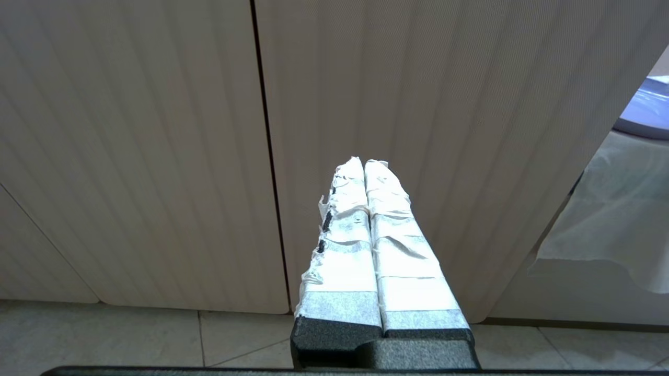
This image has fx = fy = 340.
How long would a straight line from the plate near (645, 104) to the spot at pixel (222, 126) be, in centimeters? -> Somewhere around 64.5 centimeters.
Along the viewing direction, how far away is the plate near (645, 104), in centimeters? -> 53.8 centimeters.
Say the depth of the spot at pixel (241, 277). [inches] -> Looks like 25.1 inches.
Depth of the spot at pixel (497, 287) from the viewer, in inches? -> Looks like 25.3 inches.
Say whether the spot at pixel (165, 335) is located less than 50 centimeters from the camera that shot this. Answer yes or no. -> no
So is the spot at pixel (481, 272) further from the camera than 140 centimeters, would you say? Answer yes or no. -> no
